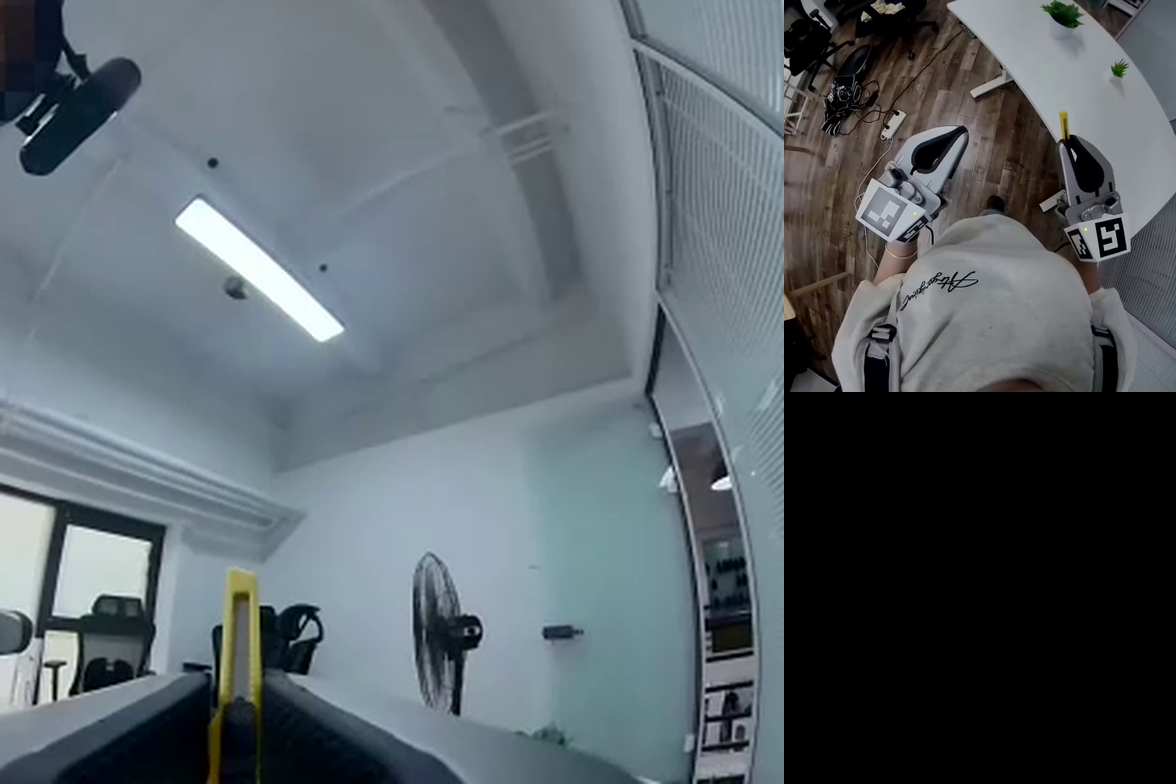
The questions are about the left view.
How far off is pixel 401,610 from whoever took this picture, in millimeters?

Around 2453 millimeters.

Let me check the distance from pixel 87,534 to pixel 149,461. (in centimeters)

Around 85.4 centimeters.

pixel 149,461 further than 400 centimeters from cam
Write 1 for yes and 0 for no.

0

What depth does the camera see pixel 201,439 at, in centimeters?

Around 289.0 centimeters.

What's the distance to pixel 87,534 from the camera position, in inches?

Around 76.3 inches.

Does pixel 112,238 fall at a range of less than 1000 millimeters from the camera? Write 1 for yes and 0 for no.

0

